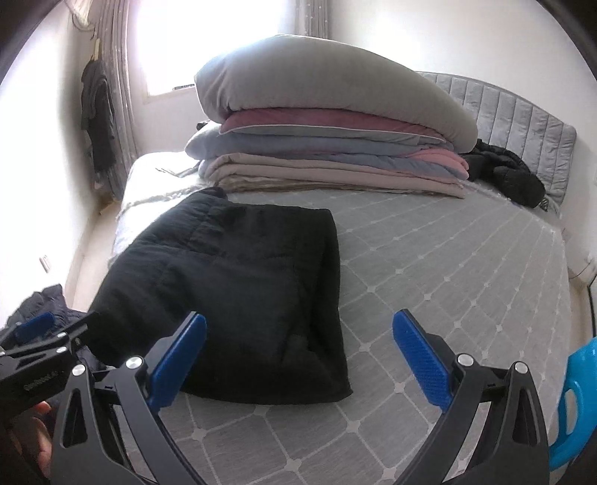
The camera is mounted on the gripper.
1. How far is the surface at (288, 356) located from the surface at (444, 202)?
26.5 inches
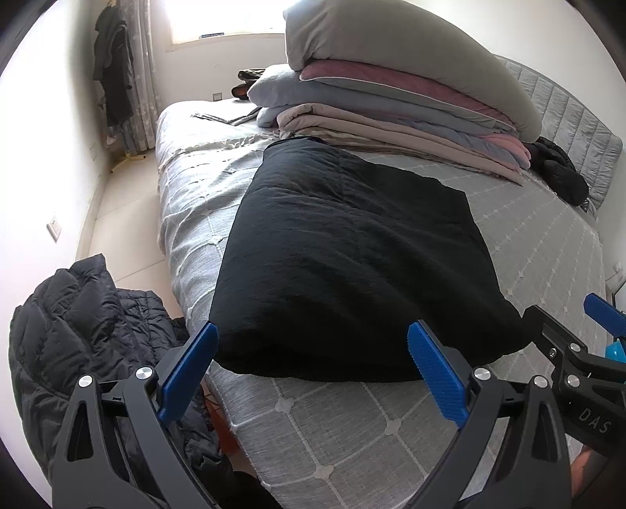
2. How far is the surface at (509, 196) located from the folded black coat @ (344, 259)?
28.2 inches
